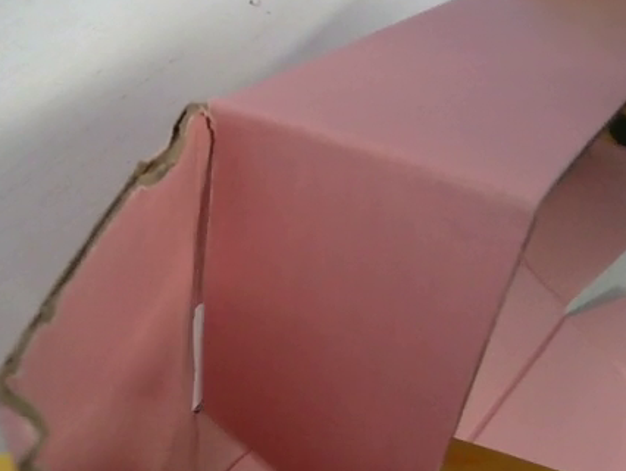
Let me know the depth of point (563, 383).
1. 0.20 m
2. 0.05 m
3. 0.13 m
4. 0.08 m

1.

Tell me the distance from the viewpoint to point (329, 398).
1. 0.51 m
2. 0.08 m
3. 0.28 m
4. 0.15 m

2.

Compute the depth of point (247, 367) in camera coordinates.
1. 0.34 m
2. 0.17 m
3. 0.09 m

3.

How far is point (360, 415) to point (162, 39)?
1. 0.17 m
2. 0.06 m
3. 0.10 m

1.

